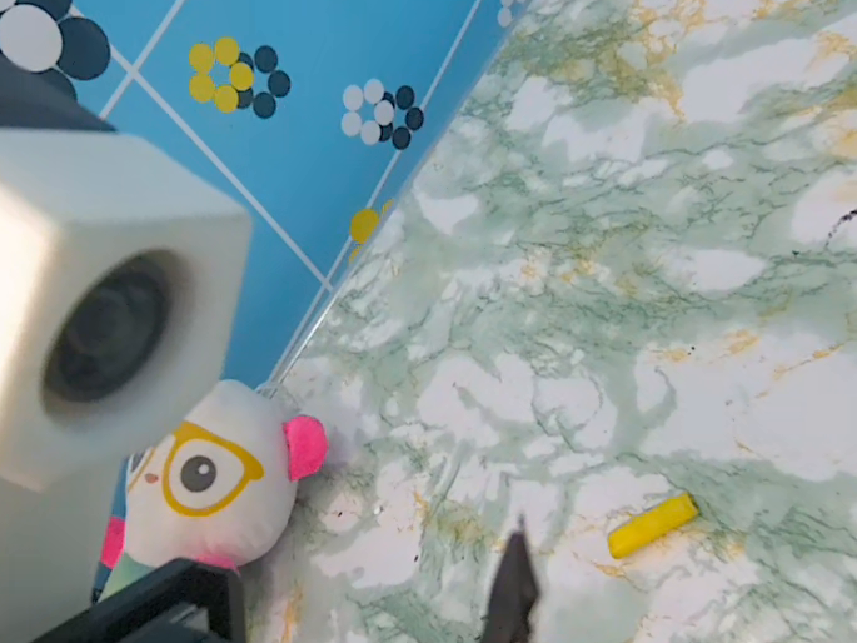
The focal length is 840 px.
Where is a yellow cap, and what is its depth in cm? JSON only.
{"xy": [653, 527], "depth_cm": 36.1}
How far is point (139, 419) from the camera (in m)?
0.10
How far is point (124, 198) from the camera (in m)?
0.09
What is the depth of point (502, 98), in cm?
57.9
